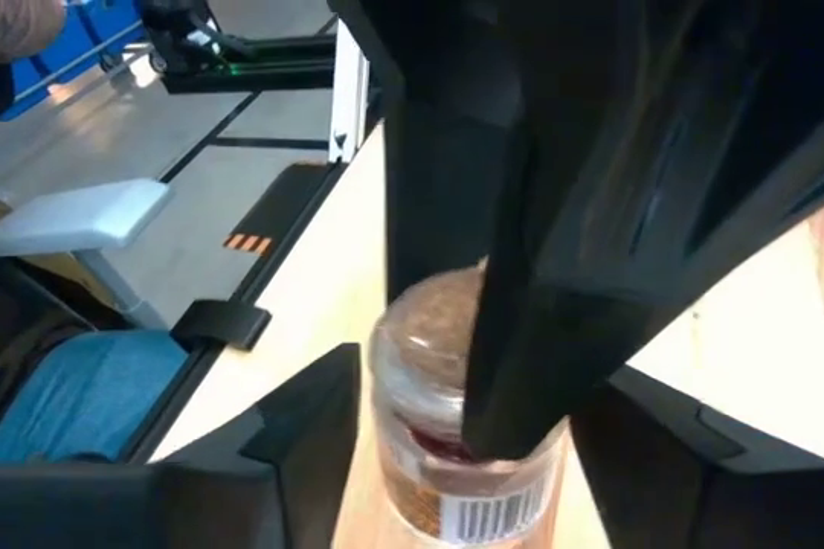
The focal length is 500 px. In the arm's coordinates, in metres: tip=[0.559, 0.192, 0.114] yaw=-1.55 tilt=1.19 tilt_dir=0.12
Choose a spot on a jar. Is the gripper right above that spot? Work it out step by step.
Jar: pixel (475, 504)
Spot straight below the gripper: (460, 359)
Gap right in the image ≈ 0.000 m
Gap up in the image ≈ -0.031 m
Image right, in the arm's axes = (cos(yaw), sin(yaw)) = (cos(-1.55), sin(-1.55)) = (0.021, -1.000)
Image up, in the arm's axes = (-sin(yaw), cos(yaw)) = (1.000, 0.021)
Move = gap right × image right + gap up × image up = 0.000 × (0.021, -1.000) + (-0.031) × (1.000, 0.021) = (-0.031, -0.001) m
Goal = tip + move = (0.559, 0.192) + (-0.031, -0.001) = (0.528, 0.191) m
Distance to move = √((-0.031)² + (-0.001)²) = 0.031 m
Lined up (within 0.02 m)? 0.031 ≥ 0.02, so no
